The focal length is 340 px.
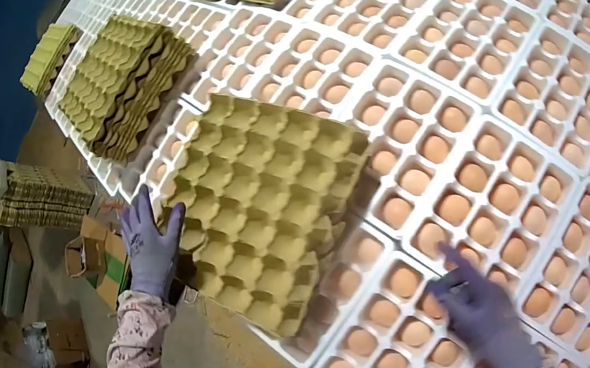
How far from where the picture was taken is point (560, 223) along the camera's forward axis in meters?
0.36

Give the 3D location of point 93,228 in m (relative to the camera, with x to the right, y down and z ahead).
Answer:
(-1.014, 0.183, 1.446)

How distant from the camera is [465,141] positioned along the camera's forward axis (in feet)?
1.44

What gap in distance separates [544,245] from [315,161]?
1.131 ft

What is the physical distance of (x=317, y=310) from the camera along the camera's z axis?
0.49 meters

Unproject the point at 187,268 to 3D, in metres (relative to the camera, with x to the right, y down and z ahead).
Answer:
(-0.161, 0.119, 0.467)

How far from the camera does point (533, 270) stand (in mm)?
364

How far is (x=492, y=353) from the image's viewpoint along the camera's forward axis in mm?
263

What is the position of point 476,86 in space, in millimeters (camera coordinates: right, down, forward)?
(285, -168, 475)

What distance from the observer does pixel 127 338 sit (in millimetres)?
337

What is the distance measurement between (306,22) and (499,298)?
1.852 feet

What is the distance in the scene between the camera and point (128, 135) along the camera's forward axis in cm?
63.9

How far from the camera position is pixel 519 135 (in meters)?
0.41

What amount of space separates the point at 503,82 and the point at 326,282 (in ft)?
1.37

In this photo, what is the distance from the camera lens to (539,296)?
1.205ft
